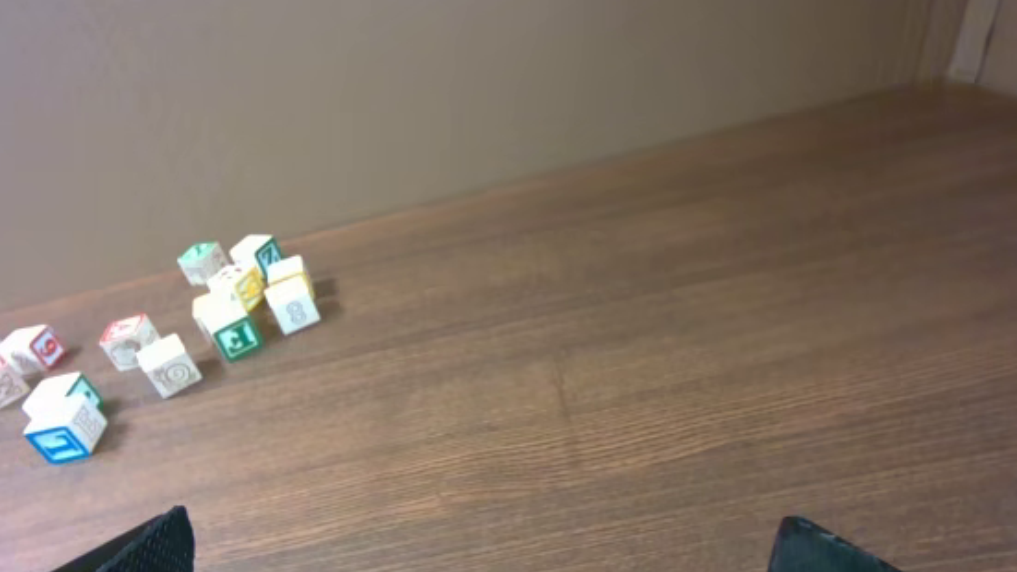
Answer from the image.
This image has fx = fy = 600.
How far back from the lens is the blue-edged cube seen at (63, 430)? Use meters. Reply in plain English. 0.384 m, roughly.
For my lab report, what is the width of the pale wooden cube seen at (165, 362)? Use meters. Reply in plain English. Best guess: 0.030 m.
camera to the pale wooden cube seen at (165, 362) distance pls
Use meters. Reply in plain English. 0.421 m from the camera.
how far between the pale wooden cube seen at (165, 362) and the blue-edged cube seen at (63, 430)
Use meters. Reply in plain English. The distance is about 0.073 m.
